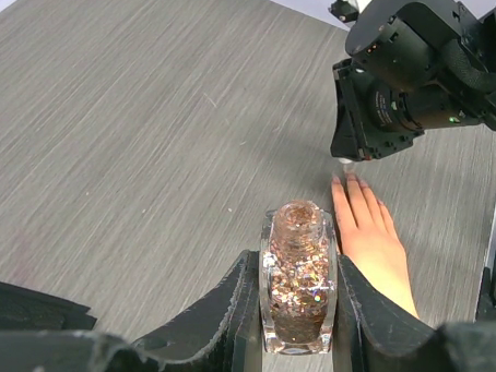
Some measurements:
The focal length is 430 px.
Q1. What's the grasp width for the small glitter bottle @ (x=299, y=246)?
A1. about 20 mm

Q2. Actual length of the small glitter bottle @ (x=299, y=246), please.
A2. about 43 mm

